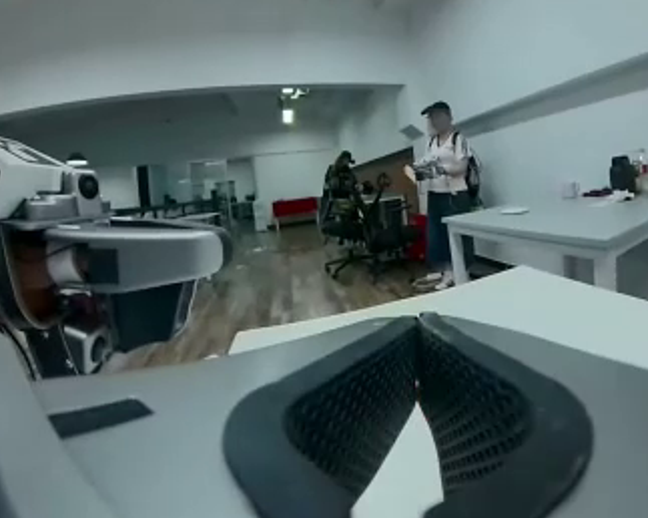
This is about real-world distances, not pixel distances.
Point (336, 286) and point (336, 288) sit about 0.07 m from each other.
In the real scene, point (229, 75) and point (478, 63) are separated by 2.50 m, point to point.
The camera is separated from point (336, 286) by 3.26 m.
